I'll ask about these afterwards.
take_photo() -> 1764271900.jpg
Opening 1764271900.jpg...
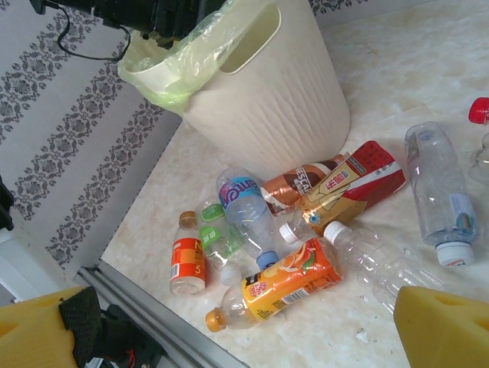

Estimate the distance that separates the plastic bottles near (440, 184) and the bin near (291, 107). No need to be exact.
Approximately 203 millimetres.
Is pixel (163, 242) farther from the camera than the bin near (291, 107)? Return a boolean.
True
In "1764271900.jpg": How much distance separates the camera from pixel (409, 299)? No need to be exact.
Approximately 85 millimetres.
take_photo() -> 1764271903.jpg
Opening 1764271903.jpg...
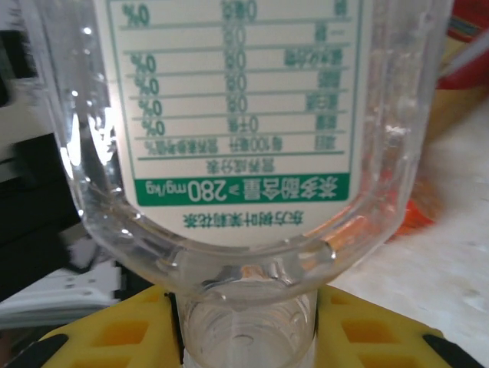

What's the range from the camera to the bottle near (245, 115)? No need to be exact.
Approximately 58 millimetres.
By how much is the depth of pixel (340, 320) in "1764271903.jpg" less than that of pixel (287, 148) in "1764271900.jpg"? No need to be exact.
381 millimetres.
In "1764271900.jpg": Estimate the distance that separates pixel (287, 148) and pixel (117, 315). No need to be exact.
Approximately 465 millimetres.
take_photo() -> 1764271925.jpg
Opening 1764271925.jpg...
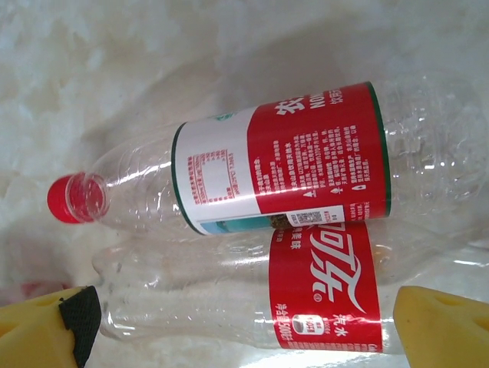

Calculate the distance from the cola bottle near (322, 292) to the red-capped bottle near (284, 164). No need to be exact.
Approximately 56 millimetres.
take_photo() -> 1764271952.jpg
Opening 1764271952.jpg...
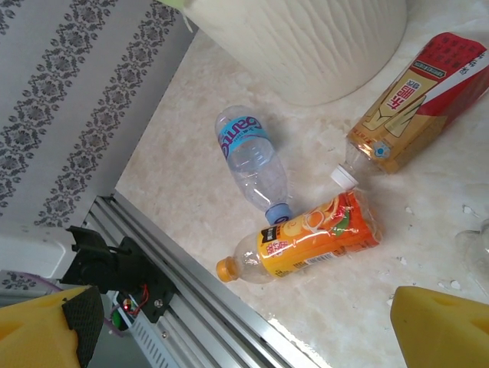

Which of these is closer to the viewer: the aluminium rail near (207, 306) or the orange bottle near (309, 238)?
The orange bottle.
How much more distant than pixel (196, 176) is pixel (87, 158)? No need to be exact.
Approximately 177 millimetres.
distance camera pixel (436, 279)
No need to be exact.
Approximately 286 millimetres.
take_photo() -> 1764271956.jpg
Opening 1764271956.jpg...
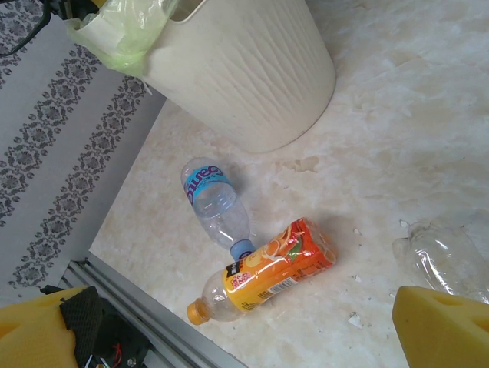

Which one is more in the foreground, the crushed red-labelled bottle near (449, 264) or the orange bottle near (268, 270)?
The crushed red-labelled bottle.
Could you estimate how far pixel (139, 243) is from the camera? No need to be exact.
Approximately 613 millimetres.
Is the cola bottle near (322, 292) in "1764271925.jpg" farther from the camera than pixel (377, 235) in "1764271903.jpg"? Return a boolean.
True
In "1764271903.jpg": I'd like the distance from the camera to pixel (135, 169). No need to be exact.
Approximately 62 millimetres.
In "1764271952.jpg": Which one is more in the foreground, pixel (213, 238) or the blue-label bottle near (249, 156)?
The blue-label bottle near (249, 156).
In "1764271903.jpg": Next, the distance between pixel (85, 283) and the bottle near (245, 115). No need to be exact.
Approximately 469 millimetres.
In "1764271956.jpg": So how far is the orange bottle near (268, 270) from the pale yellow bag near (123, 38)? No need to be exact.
Approximately 281 millimetres.
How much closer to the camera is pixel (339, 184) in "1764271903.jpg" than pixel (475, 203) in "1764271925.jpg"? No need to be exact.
97 millimetres.
